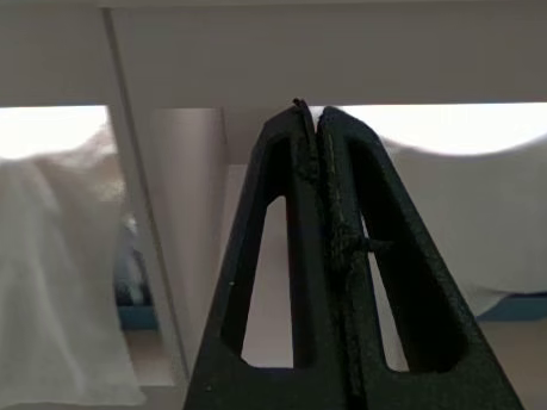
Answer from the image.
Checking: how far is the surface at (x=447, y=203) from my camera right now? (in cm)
Around 76 cm
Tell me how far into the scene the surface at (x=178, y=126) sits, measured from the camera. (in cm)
Around 67 cm
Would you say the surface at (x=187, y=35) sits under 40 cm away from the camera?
No
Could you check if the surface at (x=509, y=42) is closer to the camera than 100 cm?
Yes
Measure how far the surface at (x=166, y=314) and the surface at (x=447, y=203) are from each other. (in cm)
Around 29 cm
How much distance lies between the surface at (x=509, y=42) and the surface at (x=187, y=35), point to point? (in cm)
Around 20 cm
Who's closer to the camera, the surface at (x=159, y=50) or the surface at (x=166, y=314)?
The surface at (x=159, y=50)
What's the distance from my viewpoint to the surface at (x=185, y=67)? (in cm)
Around 52 cm
